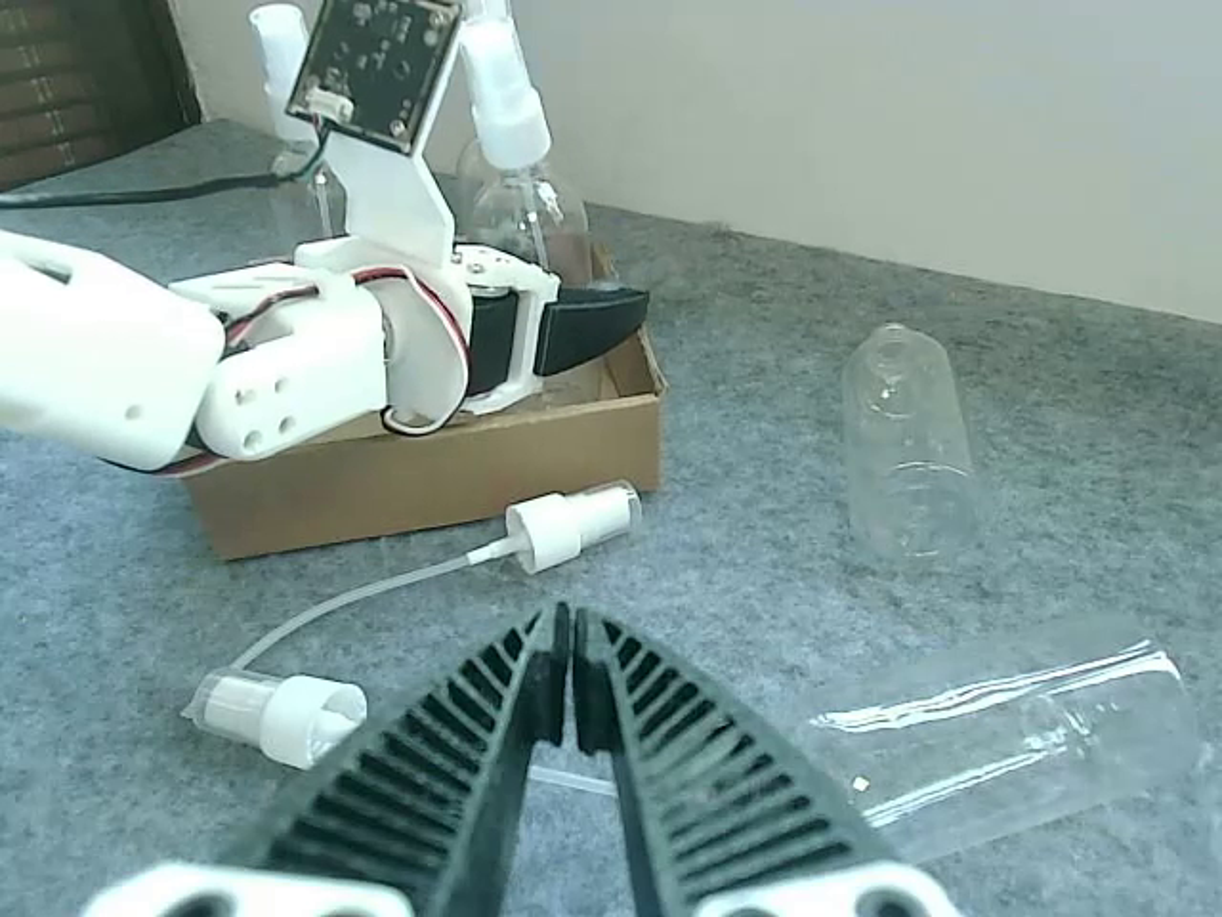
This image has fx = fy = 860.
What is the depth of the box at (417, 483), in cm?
27.9
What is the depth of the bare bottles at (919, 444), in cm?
32.6
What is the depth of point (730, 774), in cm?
9.2
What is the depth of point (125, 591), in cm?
27.8
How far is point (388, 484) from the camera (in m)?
0.278
